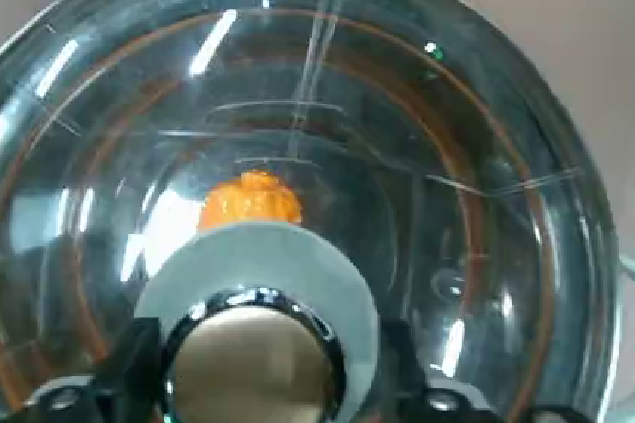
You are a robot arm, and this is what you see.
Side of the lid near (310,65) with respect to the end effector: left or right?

right

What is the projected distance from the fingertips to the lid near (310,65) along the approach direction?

~7.2 centimetres

